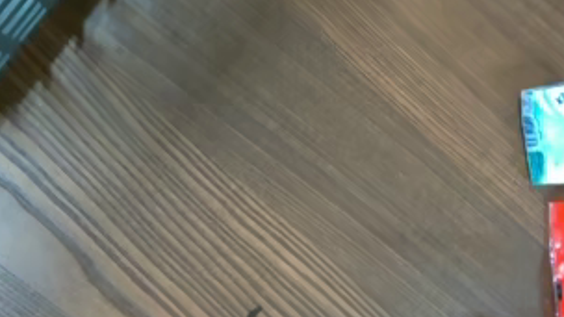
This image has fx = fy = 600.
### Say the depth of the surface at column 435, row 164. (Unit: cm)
About 45.7 centimetres.

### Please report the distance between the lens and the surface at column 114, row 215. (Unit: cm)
About 42.8 centimetres.

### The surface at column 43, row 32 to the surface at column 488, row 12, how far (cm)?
About 32.8 centimetres.

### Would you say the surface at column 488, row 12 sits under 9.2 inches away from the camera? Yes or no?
No.

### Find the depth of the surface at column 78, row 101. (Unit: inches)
About 16.6 inches.

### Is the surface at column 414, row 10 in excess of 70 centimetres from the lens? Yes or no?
No.

